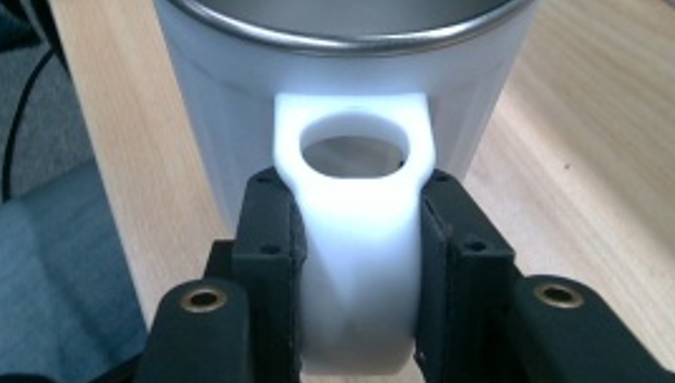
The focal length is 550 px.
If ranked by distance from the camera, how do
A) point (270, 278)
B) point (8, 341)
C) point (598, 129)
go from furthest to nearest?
point (8, 341) > point (598, 129) > point (270, 278)

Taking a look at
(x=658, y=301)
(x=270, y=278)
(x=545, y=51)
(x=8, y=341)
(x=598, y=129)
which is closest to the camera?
(x=270, y=278)

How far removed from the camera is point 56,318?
0.27 m

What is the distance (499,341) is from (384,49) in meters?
0.04

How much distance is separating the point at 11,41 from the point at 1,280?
0.13 m

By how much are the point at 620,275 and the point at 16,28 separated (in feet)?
0.95

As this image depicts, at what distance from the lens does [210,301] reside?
67 millimetres

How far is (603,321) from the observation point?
6.5cm

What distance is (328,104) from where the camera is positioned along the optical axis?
0.09m

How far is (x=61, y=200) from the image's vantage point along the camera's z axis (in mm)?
316

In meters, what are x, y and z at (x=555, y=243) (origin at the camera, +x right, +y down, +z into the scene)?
(0.072, 0.017, 0.187)

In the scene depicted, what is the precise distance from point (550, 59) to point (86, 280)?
250 mm

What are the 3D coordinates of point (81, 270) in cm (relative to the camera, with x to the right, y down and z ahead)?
(-13.7, 4.3, 28.6)

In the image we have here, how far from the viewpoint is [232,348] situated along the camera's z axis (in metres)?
0.06

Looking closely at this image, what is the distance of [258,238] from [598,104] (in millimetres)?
192

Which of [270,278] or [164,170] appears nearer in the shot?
[270,278]

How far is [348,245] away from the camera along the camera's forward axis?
0.08 m

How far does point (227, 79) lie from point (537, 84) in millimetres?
171

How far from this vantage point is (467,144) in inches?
4.55

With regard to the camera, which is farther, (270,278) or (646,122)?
(646,122)

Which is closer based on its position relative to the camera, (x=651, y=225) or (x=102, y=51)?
(x=651, y=225)

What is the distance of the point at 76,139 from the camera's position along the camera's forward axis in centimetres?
102.1

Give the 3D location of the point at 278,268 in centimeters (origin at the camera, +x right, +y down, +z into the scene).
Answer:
(-0.7, 0.9, 6.8)
